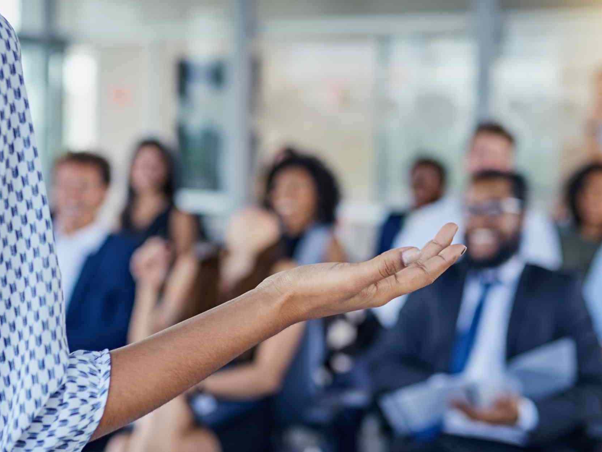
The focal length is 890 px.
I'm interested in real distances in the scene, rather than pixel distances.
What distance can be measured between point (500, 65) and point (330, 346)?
125 inches

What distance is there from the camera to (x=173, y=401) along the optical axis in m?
3.43

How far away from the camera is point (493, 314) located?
11.4ft

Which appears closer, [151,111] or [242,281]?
[242,281]

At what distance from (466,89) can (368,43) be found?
2.93ft

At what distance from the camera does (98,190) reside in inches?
175

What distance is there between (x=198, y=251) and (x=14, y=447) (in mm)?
3235

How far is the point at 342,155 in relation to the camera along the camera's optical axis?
23.6 feet

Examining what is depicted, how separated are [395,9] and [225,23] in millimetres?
1523

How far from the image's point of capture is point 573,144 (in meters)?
6.40

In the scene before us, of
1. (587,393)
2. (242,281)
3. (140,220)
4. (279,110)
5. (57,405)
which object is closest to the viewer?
(57,405)

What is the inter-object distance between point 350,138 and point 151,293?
12.1 feet

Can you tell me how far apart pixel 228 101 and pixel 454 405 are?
4.82m

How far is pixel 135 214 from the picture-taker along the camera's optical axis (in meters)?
5.29

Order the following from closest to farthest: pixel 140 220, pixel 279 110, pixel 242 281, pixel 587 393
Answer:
1. pixel 587 393
2. pixel 242 281
3. pixel 140 220
4. pixel 279 110

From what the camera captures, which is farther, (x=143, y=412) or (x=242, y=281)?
(x=242, y=281)

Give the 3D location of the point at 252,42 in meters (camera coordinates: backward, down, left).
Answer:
(-7.54, -1.55, 0.41)

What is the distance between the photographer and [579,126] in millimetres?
6359

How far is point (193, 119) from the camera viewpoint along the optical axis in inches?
304

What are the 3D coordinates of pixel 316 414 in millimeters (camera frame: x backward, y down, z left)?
(-4026, 844, -69)

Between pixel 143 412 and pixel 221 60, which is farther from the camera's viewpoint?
pixel 221 60

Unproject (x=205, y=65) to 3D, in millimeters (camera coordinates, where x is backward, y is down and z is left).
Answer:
(-7662, -1378, 820)

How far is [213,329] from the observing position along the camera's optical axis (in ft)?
3.08
